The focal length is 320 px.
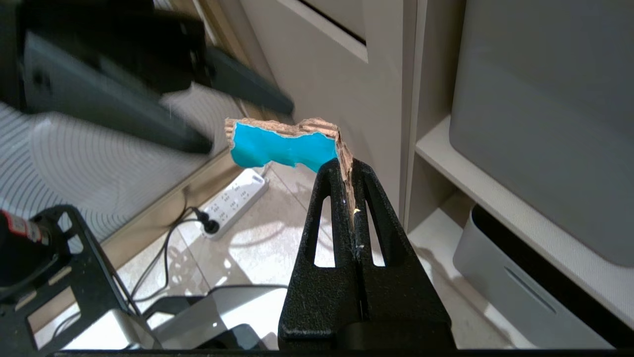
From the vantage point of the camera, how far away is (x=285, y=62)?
0.599 metres

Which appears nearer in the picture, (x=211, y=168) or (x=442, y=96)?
(x=442, y=96)

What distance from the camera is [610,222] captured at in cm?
27.1

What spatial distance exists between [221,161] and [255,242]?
0.258 m

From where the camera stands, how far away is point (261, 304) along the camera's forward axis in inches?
22.14

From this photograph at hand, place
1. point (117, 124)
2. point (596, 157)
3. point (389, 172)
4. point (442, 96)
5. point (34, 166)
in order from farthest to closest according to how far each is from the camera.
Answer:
point (34, 166) > point (389, 172) > point (442, 96) > point (596, 157) > point (117, 124)

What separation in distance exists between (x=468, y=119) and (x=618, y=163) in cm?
13.3

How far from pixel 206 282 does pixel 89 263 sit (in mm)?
467

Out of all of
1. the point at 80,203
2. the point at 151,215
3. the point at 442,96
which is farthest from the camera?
the point at 151,215

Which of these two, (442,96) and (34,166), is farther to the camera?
(34,166)

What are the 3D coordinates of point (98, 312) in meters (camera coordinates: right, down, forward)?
(-0.271, 0.163, 0.392)

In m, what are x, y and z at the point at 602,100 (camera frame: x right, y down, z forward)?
(0.181, -0.051, 0.199)

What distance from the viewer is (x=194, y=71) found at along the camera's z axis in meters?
0.178

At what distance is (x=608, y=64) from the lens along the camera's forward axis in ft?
0.593

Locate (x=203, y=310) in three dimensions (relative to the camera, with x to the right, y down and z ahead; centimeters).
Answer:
(-21.3, 24.2, 59.5)

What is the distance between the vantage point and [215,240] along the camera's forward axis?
92.9 cm

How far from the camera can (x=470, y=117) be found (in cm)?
32.6

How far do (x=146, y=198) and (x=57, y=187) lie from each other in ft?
0.688

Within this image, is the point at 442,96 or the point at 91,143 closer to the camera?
the point at 442,96

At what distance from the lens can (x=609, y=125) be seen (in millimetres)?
208

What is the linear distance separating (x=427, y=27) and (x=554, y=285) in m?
0.392

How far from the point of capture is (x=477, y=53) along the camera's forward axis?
258mm

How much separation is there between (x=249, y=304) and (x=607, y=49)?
566 mm
